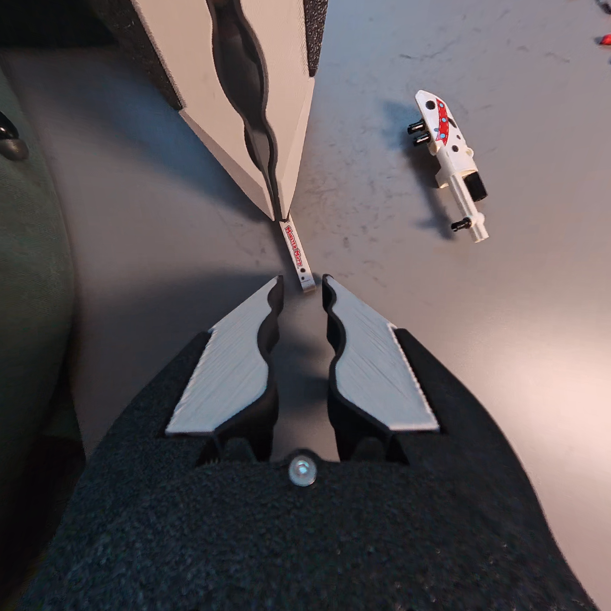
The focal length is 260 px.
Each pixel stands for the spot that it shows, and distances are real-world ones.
Q1. Between pixel column 6, row 149 and pixel column 278, row 158, what's the distance? Round it.
A1. 6 inches.

Q2. Do you think pixel column 359, row 316 or pixel column 278, row 158 is closer to the camera?
A2. Pixel column 359, row 316.

Q3. From the camera, how far is pixel column 47, row 181? Round it.
A3. 6 inches.

Q4. How far into the scene is pixel column 6, row 149, counting from the camera? Round it.
A4. 5 inches.

Q5. Find the distance between pixel column 504, row 414 and the camera. Round it.
A5. 6 inches.

Q6. Camera distance of pixel column 6, row 396? Round it.
A6. 5 inches.

Q7. How far does pixel column 211, row 271 lie from the point of view of this shot? Round it.
A7. 6 inches.

